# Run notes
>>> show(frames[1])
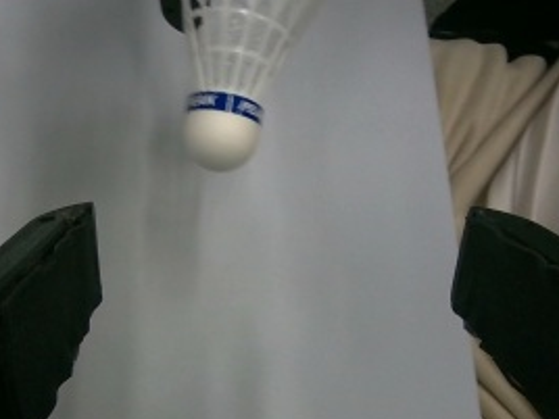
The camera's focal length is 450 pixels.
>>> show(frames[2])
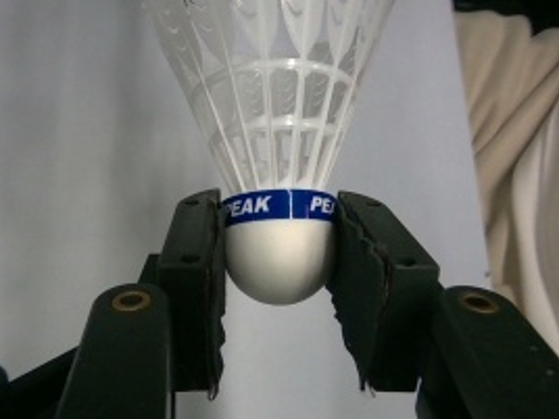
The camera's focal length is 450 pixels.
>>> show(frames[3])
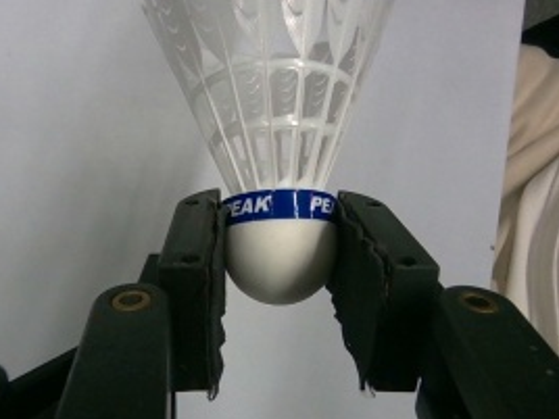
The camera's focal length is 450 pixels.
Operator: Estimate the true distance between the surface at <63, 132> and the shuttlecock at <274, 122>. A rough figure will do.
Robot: about 16 centimeters
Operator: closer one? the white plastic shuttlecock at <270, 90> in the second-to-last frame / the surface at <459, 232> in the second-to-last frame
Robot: the white plastic shuttlecock at <270, 90> in the second-to-last frame
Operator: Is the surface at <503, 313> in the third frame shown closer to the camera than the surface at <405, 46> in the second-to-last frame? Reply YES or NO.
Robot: YES
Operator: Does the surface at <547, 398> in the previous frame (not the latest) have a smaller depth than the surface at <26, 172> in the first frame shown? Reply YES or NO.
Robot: YES
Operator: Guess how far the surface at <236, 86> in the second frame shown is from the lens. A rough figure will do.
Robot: about 9 centimeters
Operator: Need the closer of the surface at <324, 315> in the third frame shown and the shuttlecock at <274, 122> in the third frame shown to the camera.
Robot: the shuttlecock at <274, 122> in the third frame shown
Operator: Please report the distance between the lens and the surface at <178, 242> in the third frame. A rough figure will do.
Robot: about 8 centimeters
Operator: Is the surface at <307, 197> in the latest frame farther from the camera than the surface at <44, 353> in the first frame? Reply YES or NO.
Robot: YES
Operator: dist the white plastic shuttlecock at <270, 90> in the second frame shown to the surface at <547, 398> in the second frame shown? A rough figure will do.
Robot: about 7 centimeters
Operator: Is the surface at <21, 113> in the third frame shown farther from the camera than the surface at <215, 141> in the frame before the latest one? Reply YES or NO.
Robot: YES
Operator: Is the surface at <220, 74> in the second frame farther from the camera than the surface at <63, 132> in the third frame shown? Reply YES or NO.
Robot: NO
